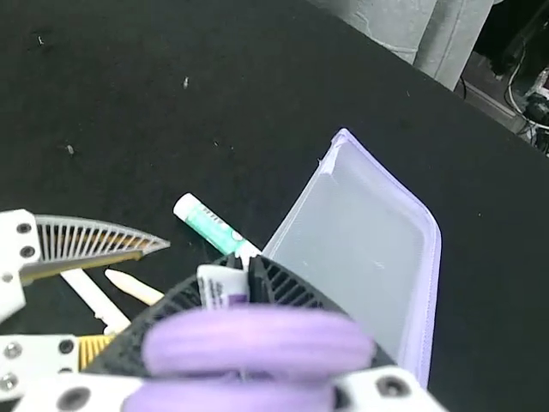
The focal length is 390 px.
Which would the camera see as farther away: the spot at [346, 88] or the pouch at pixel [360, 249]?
the spot at [346, 88]
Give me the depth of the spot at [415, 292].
roughly 31.4 centimetres
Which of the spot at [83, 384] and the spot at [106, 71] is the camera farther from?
the spot at [106, 71]
